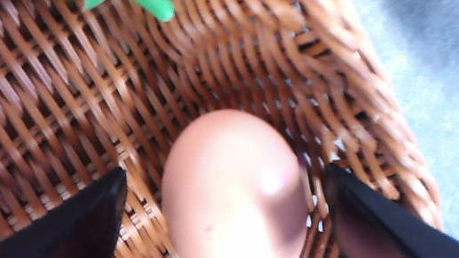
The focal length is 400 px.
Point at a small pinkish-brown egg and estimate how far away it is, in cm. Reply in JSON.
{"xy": [234, 199], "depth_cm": 10.9}
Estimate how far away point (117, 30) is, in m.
0.133
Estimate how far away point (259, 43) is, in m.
0.117
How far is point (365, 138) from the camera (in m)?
0.116
